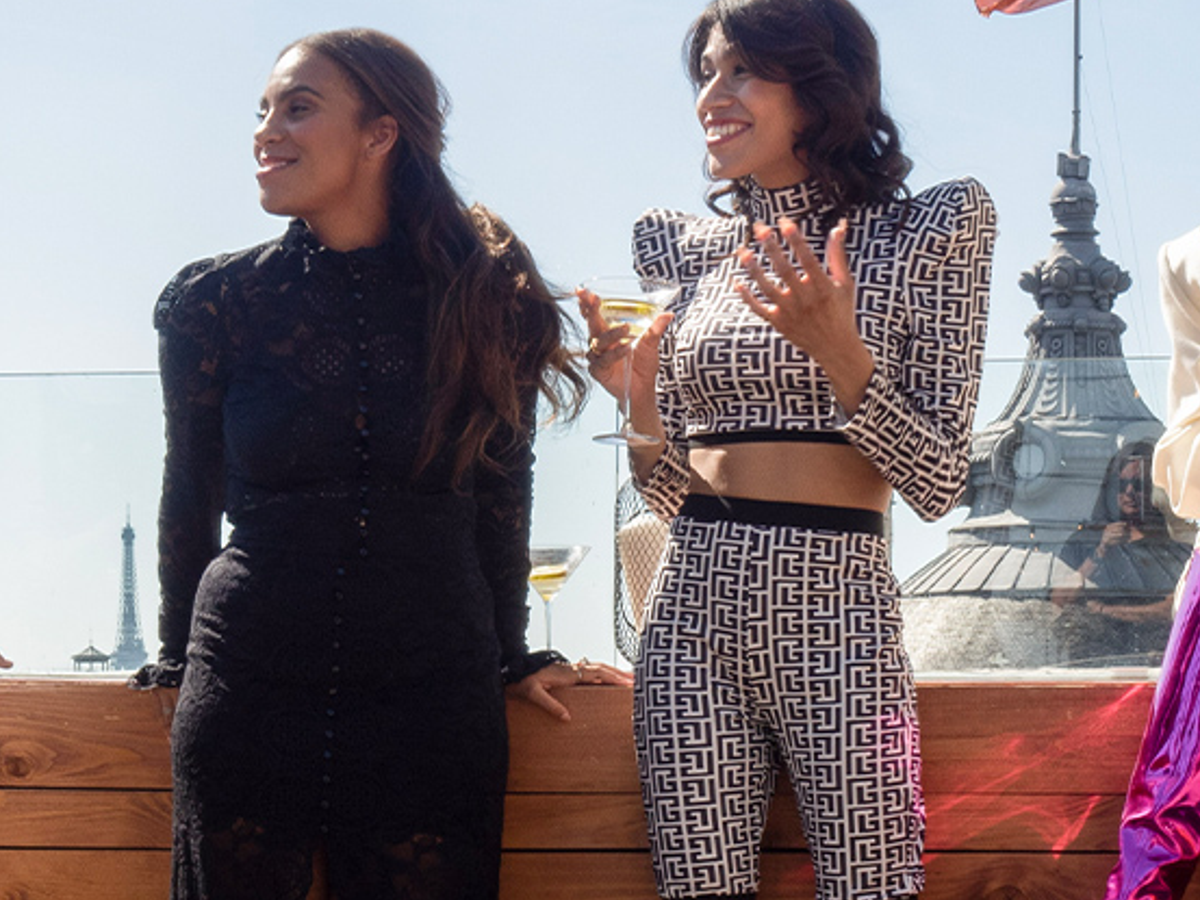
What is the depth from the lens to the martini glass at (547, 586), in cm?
347.5
